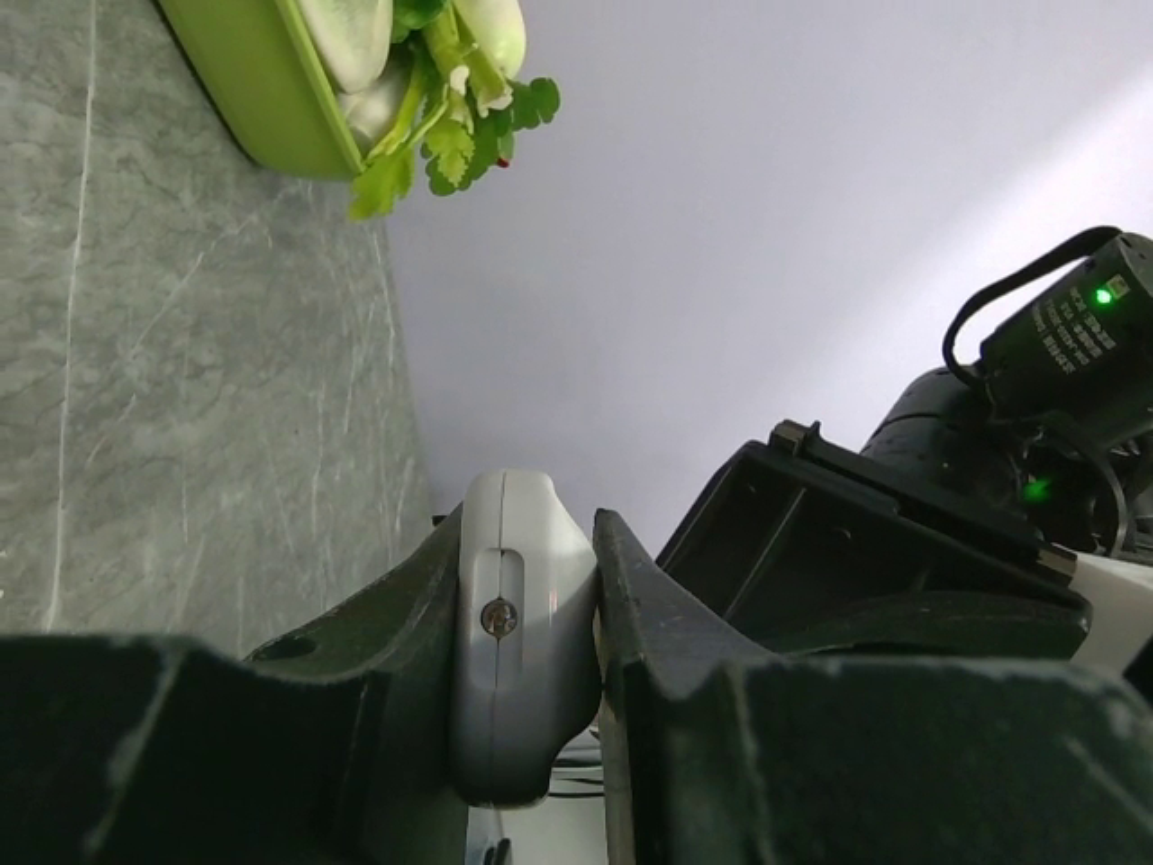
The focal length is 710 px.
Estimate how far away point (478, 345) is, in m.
0.763
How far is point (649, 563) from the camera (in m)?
0.109
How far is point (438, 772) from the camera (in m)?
0.089
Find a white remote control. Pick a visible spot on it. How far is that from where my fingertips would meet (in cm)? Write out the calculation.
Where the fingertips would meet: pixel (546, 521), depth ≈ 14.9 cm
White remote control: pixel (526, 674), depth ≈ 9.5 cm
Ahead = object depth - fingertip depth = 9.5 - 14.9 = -5.4 cm
Right of the fingertips ≈ 0.0 cm
Down from the fingertips ≈ 1.4 cm
Straight-line distance = sqrt(ahead^2 + right^2 + down^2) = sqrt((-5.4)^2 + 0.0^2 + 1.4^2) = 5.6 cm
